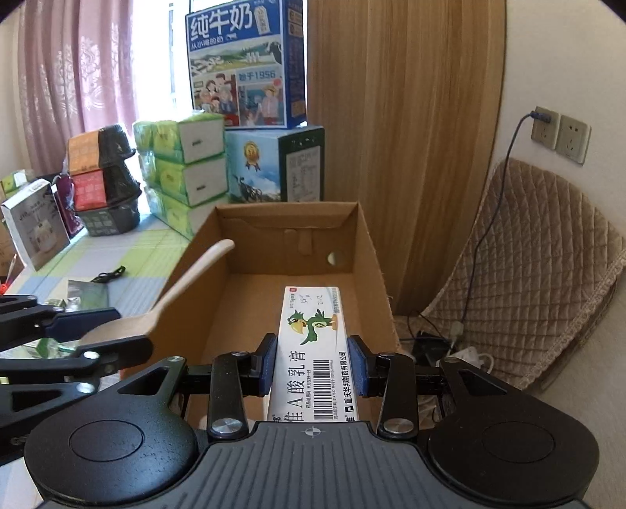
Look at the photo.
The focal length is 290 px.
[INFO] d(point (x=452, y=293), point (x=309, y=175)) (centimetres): 52
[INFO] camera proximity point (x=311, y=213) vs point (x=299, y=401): point (x=299, y=401)
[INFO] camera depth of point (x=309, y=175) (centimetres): 55
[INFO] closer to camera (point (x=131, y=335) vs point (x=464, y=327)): point (x=131, y=335)
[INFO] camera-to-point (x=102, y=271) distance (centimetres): 50
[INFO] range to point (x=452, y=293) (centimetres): 77
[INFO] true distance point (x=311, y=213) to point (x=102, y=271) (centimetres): 45
